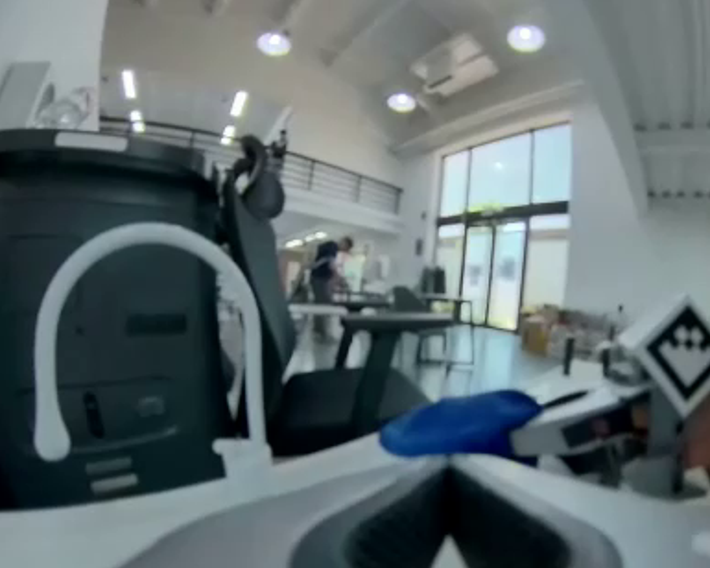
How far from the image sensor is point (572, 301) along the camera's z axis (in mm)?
3443

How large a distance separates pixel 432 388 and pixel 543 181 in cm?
469.8

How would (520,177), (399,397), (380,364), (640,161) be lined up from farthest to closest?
(520,177), (640,161), (399,397), (380,364)

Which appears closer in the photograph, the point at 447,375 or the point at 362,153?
the point at 447,375

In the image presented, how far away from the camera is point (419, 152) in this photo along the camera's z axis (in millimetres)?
6801

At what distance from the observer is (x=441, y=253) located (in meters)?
6.339

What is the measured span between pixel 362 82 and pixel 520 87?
11.287 feet

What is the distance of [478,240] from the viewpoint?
18.120 feet

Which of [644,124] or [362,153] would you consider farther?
[362,153]

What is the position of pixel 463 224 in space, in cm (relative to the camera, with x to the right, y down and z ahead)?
(235.6, -140.2, 585.9)

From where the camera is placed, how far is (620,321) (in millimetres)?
2739

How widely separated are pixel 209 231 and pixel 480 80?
20.360ft

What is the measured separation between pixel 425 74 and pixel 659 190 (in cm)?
455.0

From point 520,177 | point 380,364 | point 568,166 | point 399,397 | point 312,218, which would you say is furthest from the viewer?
point 312,218

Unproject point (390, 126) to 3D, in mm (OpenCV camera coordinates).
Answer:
(698, -4018, 6734)

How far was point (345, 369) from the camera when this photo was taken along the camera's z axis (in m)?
1.054

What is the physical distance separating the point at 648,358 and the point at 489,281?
569.4 cm

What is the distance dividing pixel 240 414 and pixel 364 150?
6967mm

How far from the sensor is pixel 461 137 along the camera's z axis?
5631 mm

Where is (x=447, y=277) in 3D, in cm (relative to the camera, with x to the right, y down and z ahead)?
(208.4, -17.9, 614.1)

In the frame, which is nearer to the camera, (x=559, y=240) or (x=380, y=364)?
(x=380, y=364)

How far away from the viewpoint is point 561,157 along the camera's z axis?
159.37 inches

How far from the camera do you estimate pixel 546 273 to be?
4.173 metres
